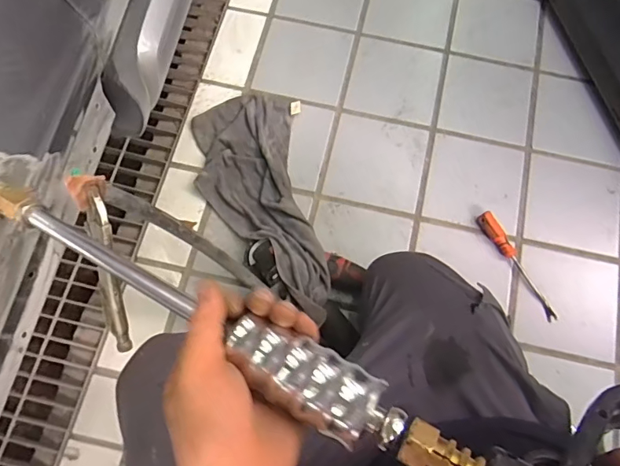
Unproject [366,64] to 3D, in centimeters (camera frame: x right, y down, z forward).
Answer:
(13.1, -38.7, 105.9)

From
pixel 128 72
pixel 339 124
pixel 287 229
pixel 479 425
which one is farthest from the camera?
pixel 339 124

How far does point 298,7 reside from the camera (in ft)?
3.654

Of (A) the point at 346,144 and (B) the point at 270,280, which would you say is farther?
(A) the point at 346,144

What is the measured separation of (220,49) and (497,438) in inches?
38.42

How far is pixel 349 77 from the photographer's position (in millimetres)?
1053

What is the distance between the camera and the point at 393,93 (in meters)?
1.052

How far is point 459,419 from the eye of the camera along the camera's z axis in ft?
1.736

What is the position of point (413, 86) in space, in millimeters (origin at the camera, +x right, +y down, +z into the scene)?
(240, -336, 1050)

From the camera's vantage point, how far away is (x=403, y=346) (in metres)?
0.581

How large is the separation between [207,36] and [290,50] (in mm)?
203

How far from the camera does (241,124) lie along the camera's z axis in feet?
3.312

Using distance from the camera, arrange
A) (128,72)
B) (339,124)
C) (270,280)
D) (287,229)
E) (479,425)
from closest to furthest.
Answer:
(479,425), (128,72), (270,280), (287,229), (339,124)

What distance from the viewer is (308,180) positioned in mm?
975

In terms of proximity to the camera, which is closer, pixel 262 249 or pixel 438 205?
pixel 262 249

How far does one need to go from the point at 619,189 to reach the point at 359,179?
556 mm

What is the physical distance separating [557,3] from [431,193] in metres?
0.557

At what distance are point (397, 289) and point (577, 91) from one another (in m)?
0.747

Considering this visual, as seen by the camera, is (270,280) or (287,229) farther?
(287,229)

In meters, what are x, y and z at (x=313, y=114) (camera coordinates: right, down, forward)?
(0.010, -0.262, 1.027)

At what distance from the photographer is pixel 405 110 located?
103.7 centimetres

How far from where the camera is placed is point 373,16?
1.115 m

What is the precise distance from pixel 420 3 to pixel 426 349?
3.007 feet
